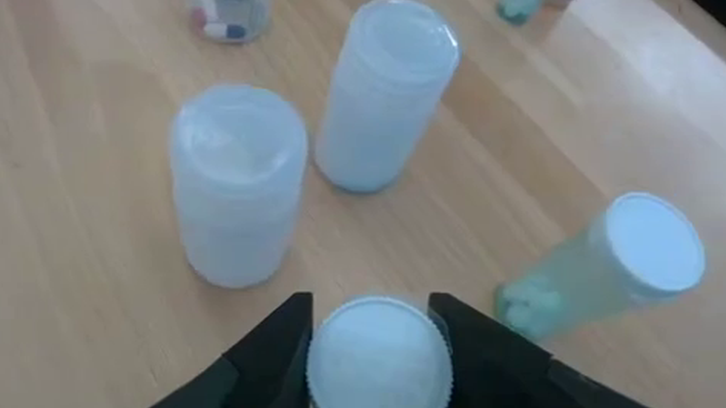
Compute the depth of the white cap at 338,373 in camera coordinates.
I'd say 85 mm.
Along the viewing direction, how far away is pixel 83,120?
It's 174 mm away.
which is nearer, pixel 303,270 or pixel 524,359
The nearer one is pixel 524,359.
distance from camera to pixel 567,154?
Depth: 274 mm.
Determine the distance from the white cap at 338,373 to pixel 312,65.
Around 151 mm, point to point.
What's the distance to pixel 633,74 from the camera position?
The depth is 314 mm.
